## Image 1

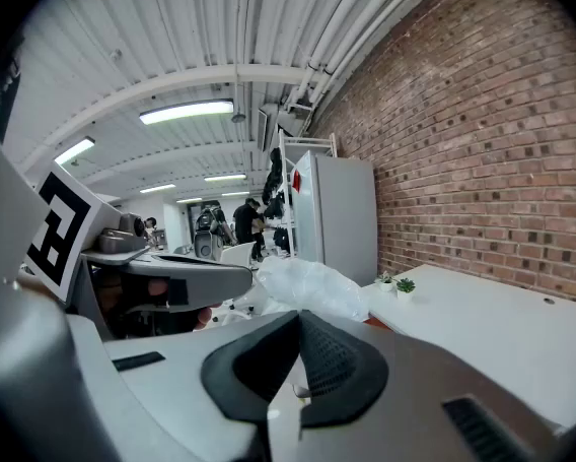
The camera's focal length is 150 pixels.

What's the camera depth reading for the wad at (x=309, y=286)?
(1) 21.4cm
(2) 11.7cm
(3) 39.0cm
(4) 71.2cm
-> (2) 11.7cm
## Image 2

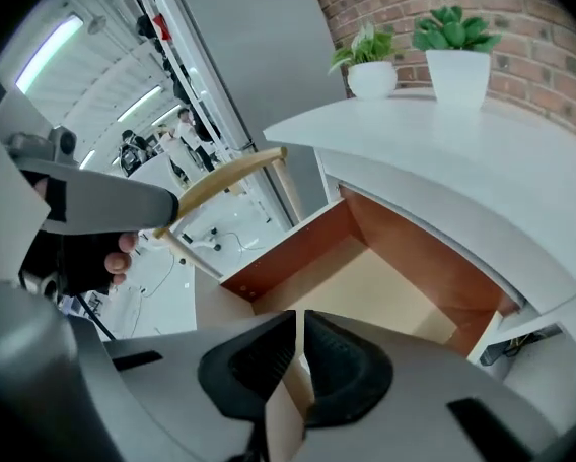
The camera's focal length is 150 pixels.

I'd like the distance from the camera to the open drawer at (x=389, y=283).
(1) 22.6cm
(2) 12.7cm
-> (1) 22.6cm
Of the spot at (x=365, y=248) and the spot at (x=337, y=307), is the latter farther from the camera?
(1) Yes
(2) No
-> (2) No
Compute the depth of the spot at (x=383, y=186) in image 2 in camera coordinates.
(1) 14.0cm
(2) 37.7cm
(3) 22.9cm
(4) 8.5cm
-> (1) 14.0cm
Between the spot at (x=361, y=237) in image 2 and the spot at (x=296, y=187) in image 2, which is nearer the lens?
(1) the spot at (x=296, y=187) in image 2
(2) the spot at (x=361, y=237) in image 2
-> (2) the spot at (x=361, y=237) in image 2
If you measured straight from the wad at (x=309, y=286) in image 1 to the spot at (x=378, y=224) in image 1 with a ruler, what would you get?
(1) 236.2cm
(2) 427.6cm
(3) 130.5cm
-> (3) 130.5cm
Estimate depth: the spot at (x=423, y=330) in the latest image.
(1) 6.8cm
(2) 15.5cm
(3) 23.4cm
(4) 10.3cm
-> (2) 15.5cm
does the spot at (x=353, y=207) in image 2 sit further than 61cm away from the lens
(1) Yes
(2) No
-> (2) No
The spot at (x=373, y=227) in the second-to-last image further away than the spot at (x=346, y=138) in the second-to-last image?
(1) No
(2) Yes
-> (1) No
